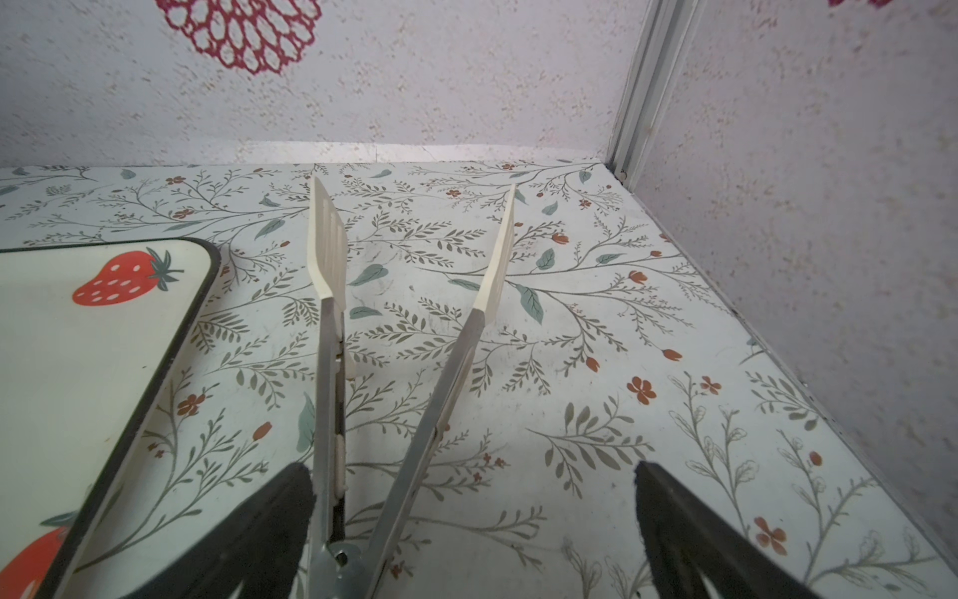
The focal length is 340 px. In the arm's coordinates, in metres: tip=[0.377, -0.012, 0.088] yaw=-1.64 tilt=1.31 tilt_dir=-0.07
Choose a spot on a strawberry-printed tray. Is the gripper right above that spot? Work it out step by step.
Strawberry-printed tray: at (98, 306)
Spot straight below the gripper: (469, 558)
Offset right in the image: about -0.256 m
Offset up in the image: about 0.132 m
Image right, in the arm's axes = (cos(yaw), sin(yaw)) = (cos(-1.64), sin(-1.64)) = (-0.069, -0.998)
Image up, in the arm's axes = (-sin(yaw), cos(yaw)) = (0.998, -0.069)
Move = offset right * image right + offset up * image up = -0.256 * (-0.069, -0.998) + 0.132 * (0.998, -0.069) = (0.149, 0.246) m
Goal = tip + move = (0.377, -0.012) + (0.149, 0.246) = (0.526, 0.234) m
Distance to move = sqrt(0.149^2 + 0.246^2) = 0.288 m
Lined up (within 0.02 m)? 0.288 >= 0.02, so no
